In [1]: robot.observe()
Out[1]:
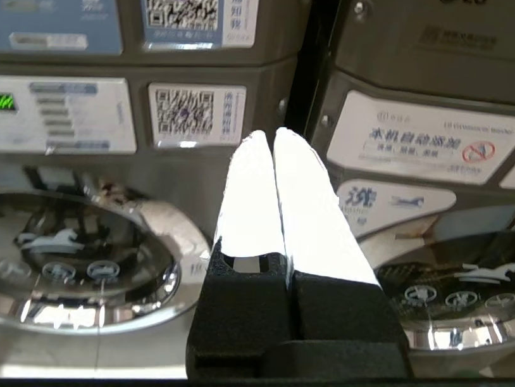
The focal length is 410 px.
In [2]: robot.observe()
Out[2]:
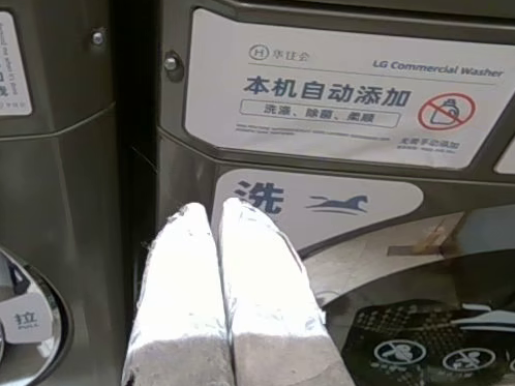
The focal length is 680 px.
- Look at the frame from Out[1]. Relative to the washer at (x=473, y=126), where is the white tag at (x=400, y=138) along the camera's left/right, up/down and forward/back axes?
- Left 6.8 centimetres, down 1.2 centimetres and forward 2.0 centimetres
